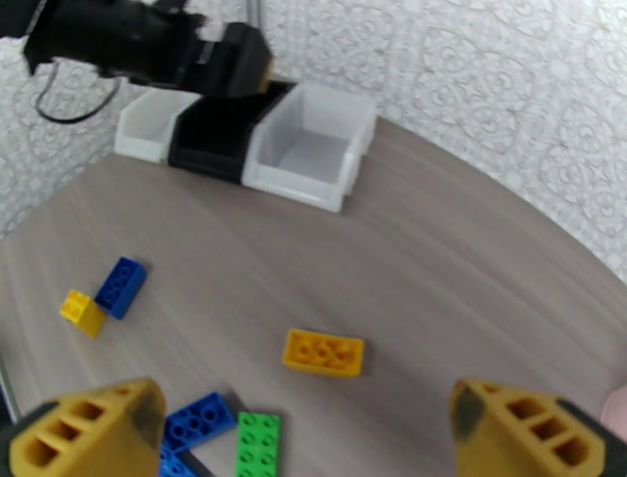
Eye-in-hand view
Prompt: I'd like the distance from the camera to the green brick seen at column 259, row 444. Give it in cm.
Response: 21.7cm

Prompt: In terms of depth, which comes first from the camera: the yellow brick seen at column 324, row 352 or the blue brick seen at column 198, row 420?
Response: The blue brick

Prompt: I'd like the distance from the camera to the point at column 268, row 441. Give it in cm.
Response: 21.9cm

